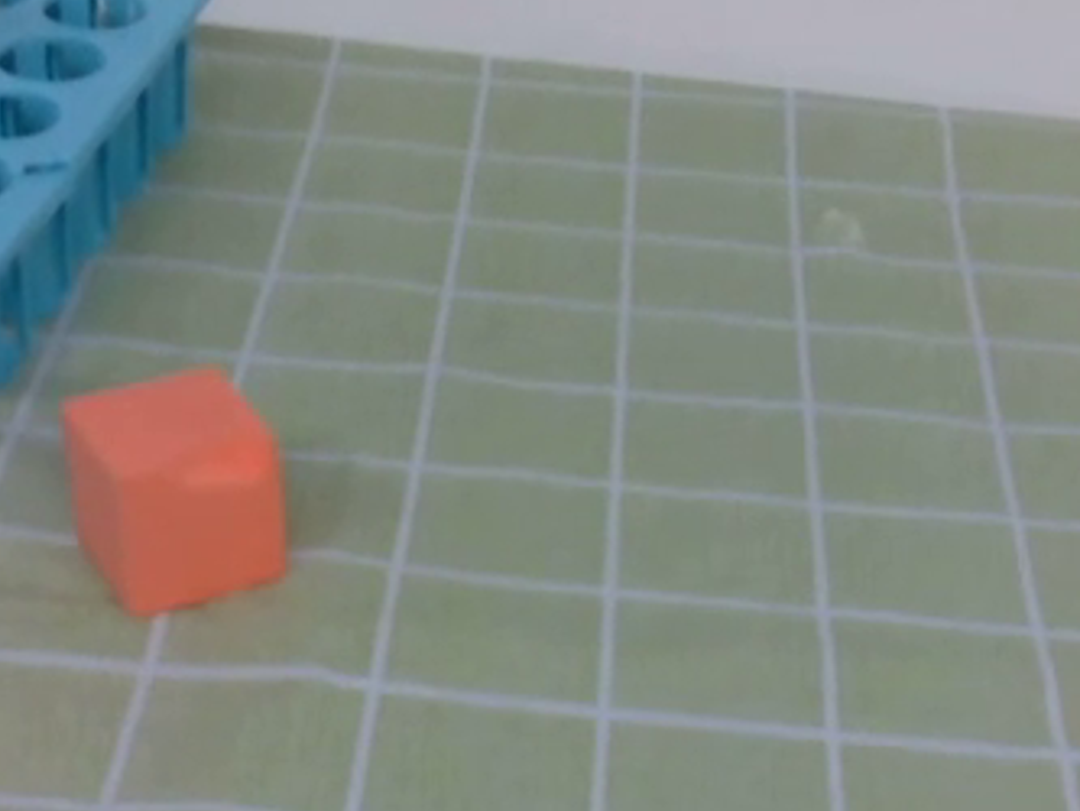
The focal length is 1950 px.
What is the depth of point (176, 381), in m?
0.43
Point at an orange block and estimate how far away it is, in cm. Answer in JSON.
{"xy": [173, 459], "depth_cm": 41.2}
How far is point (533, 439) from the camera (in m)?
0.49
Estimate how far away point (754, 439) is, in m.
0.50
